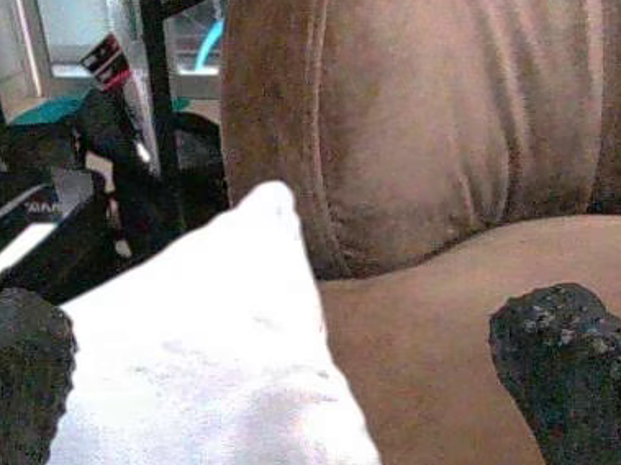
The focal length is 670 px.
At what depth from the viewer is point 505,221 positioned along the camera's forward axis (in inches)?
24.02

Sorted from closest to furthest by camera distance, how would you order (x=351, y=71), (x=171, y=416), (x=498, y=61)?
(x=171, y=416) → (x=351, y=71) → (x=498, y=61)

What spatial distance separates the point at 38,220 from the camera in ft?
3.831

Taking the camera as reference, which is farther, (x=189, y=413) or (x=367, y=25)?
(x=367, y=25)

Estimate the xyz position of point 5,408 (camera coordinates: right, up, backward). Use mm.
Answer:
(-36, -21, -74)

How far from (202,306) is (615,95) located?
0.481 meters

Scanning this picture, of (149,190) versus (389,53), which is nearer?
(389,53)

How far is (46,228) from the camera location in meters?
1.040

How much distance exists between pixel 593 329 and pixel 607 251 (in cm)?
48.8

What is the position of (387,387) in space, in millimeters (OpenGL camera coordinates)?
(44, -91, -389)

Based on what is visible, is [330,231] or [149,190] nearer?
[330,231]

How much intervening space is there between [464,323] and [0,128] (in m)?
0.927

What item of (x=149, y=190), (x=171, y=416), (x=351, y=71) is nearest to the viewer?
(x=171, y=416)

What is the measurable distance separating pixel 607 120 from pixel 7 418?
0.604 metres

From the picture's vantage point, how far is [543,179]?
0.601m

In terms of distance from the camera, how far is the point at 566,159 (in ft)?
1.968

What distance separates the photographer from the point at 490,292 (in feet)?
1.562

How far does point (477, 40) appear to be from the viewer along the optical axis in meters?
0.528

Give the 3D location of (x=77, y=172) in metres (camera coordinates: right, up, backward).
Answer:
(-0.391, 0.099, -1.078)

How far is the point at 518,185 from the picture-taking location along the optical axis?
595 mm

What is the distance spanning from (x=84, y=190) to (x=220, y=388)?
3.127 feet

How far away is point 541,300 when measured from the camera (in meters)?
0.098

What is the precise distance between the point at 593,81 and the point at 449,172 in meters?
0.154
